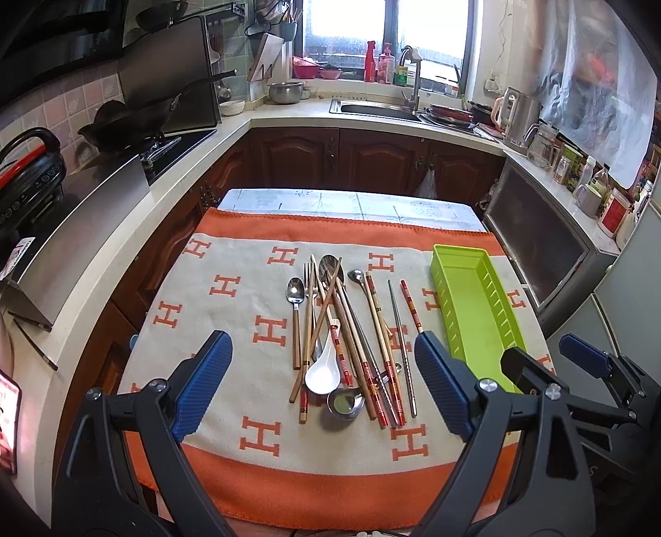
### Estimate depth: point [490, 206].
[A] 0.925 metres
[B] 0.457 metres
[A] 0.925 metres

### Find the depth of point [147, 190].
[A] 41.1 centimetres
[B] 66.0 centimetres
[A] 41.1 centimetres

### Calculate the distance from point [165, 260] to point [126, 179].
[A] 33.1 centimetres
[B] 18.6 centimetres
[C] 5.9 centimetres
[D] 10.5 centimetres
[B] 18.6 centimetres

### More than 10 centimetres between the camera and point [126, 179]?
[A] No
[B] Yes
[B] Yes

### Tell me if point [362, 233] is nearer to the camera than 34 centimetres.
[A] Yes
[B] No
[B] No

